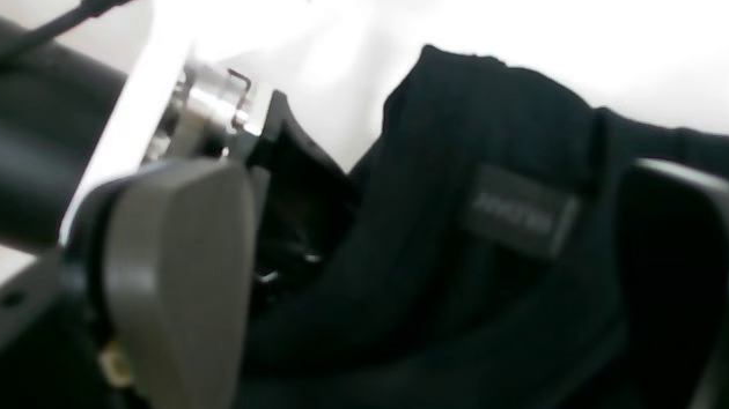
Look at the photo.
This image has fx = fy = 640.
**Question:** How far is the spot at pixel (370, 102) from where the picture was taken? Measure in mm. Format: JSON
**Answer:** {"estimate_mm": 271}

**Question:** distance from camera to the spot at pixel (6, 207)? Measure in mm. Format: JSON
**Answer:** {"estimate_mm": 169}

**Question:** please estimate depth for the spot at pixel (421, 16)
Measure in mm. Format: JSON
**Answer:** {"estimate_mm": 274}

